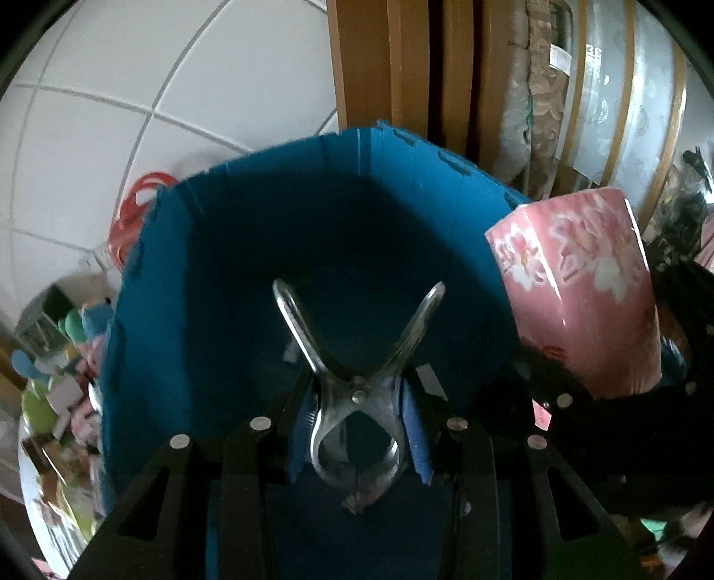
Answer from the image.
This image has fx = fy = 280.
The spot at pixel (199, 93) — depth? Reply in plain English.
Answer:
It's roughly 0.405 m from the lens.
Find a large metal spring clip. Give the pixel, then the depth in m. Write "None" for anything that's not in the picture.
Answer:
(357, 383), 0.113 m
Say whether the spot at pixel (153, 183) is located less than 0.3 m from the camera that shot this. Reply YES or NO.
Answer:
NO
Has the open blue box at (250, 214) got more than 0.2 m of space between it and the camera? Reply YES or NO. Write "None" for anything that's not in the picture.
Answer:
YES
